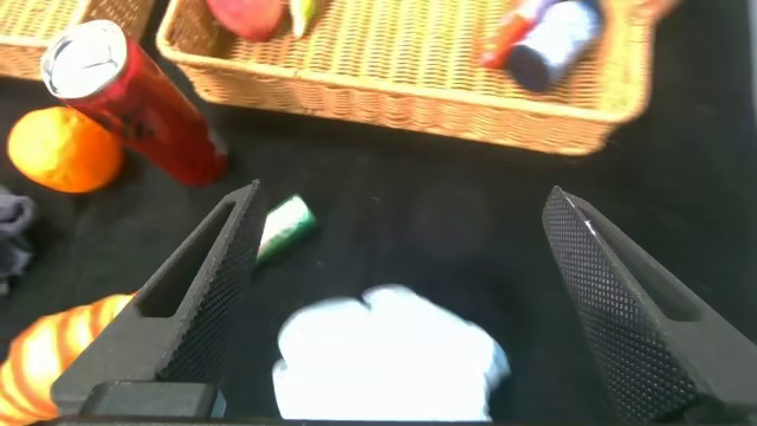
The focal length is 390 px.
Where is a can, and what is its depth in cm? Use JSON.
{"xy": [103, 77], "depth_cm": 22.9}
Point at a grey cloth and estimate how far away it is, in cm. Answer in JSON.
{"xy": [19, 246], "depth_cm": 34.3}
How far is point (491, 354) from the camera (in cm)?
23.3
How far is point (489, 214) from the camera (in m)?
0.335
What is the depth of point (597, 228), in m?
0.102
